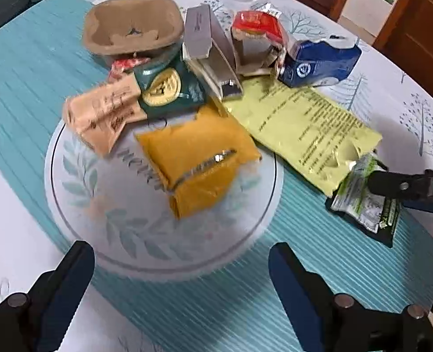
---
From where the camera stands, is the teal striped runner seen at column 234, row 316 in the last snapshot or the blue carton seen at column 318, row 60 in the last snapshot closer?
Pretty sure it's the teal striped runner.
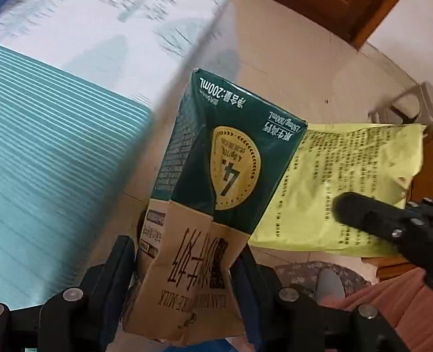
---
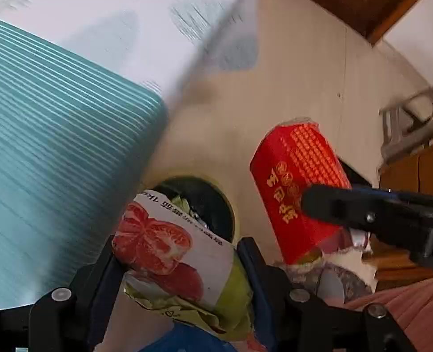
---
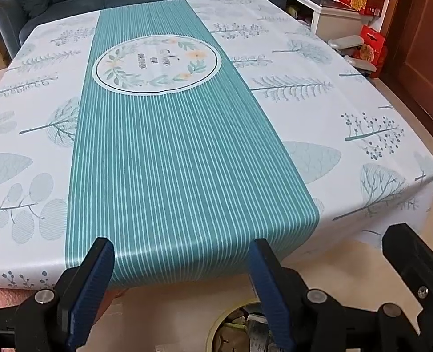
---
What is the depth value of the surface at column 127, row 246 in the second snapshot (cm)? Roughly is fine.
10 cm.
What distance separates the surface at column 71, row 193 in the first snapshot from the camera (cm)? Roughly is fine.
It's roughly 21 cm from the lens.
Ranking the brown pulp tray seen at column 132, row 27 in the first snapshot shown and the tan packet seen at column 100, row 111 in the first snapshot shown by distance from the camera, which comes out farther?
That would be the brown pulp tray.
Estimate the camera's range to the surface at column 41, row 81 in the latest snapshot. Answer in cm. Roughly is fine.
I'd estimate 35 cm.
